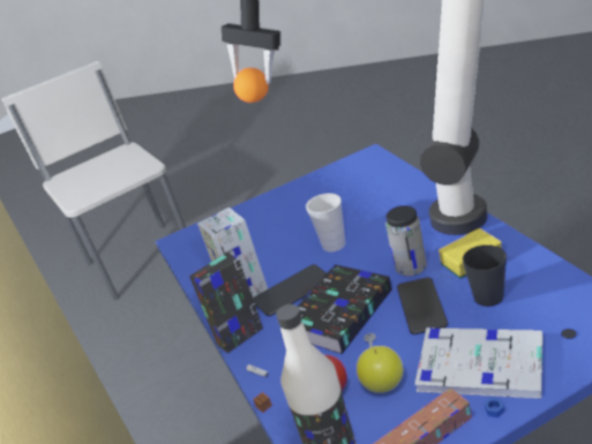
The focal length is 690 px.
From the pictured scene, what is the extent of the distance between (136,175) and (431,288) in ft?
5.993

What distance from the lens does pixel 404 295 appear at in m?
1.305

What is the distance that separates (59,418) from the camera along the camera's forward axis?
1041mm

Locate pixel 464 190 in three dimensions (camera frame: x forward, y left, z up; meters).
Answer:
(1.407, -0.347, 0.064)

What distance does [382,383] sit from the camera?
3.574 ft

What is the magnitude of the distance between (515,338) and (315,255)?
505 mm

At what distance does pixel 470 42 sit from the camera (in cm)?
121.6

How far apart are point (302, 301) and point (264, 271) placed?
198mm

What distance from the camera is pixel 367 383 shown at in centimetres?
109.9

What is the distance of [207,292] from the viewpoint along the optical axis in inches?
48.31

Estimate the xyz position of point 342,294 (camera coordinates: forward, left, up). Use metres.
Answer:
(1.311, -0.088, -0.139)

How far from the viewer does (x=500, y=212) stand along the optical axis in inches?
111.17

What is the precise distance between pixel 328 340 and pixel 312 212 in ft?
1.036

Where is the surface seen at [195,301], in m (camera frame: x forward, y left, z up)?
(1.466, 0.212, -0.169)

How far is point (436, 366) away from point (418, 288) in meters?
0.217

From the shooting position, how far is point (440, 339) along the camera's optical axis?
1.172m

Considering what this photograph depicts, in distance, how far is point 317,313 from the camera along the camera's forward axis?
1.283 metres
